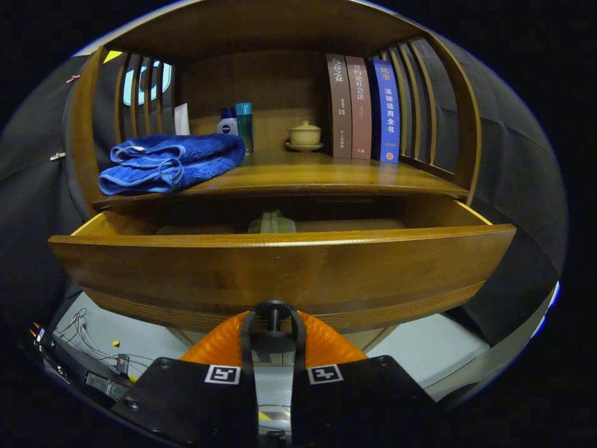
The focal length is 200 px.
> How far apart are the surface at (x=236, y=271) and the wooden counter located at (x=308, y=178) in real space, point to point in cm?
14.2 centimetres.
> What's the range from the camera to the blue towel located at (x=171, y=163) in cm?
17.4 centimetres.
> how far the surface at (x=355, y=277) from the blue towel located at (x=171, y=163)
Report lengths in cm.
20.9 centimetres.
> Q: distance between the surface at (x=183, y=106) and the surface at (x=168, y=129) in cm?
7.9 centimetres.
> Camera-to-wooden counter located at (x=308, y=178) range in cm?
21.6 centimetres.
